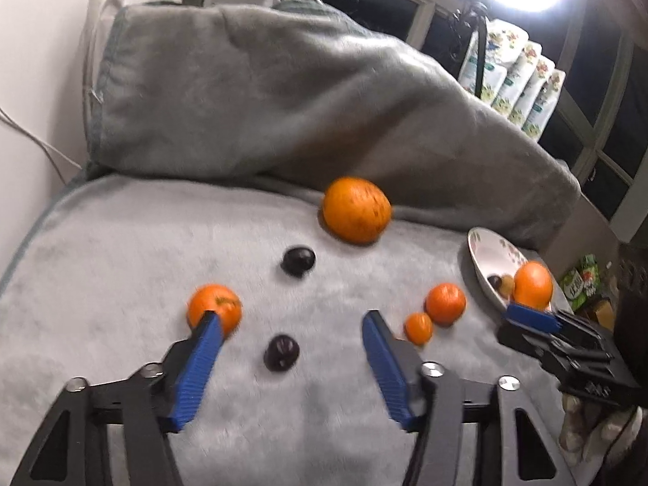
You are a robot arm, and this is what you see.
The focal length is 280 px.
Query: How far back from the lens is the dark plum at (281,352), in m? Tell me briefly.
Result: The dark plum at (281,352) is at a depth of 0.168 meters.
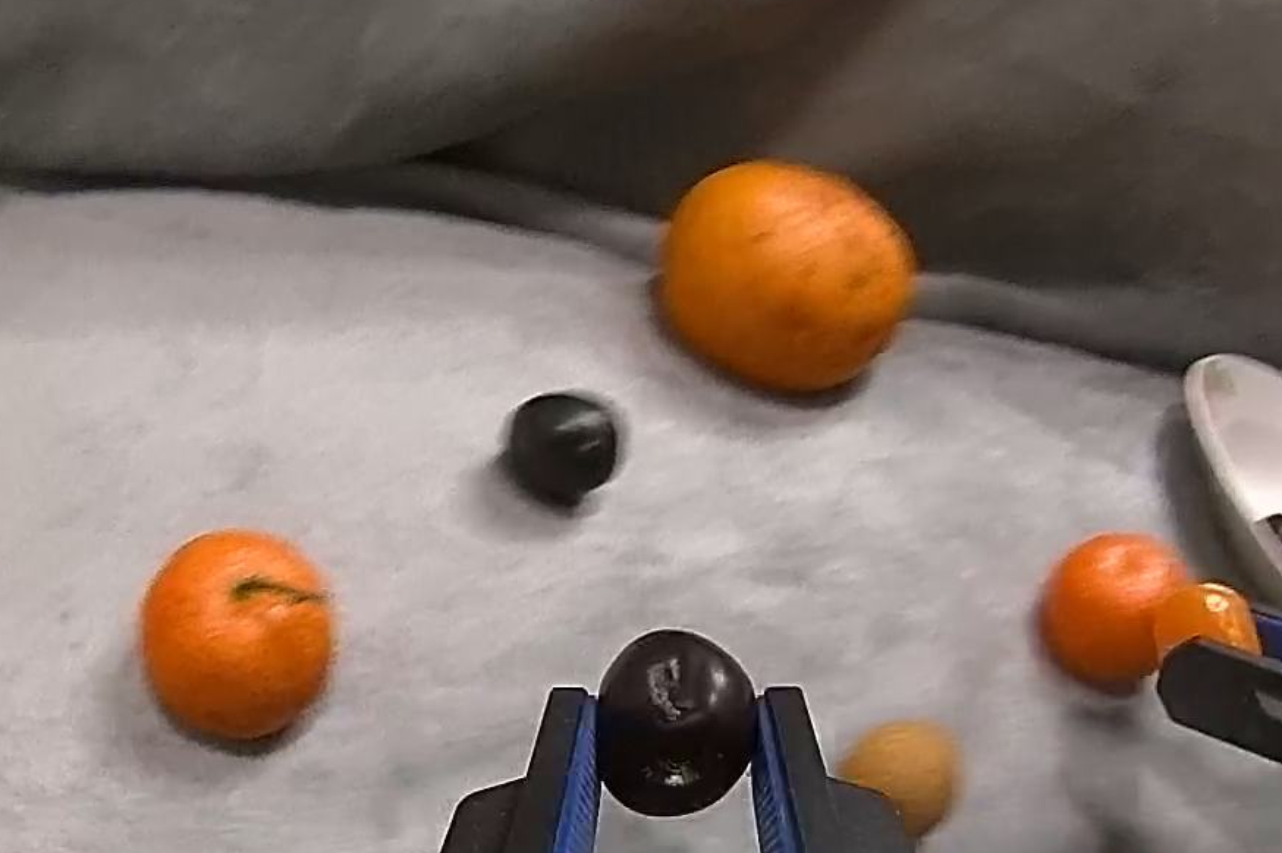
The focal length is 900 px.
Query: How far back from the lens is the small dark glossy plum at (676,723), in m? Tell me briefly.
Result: The small dark glossy plum at (676,723) is at a depth of 0.108 meters.
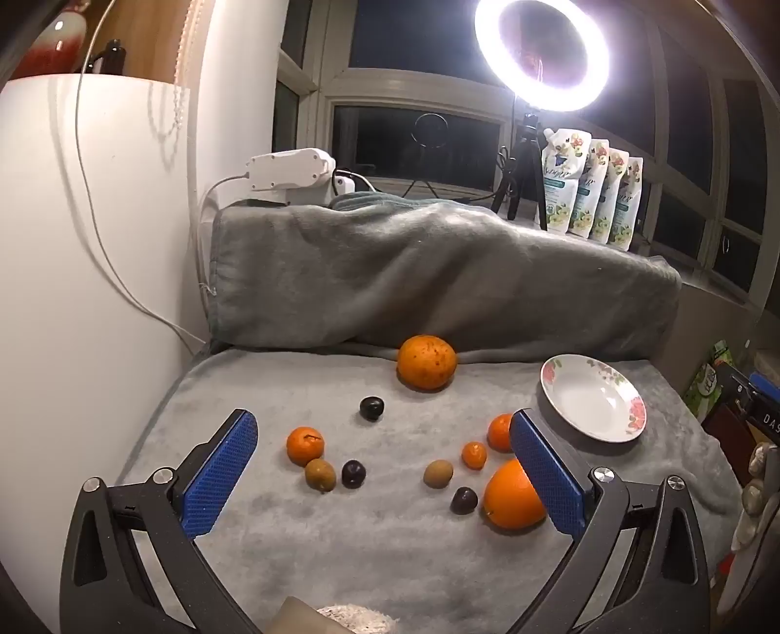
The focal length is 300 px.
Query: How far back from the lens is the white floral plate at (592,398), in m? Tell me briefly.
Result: The white floral plate at (592,398) is at a depth of 0.350 meters.
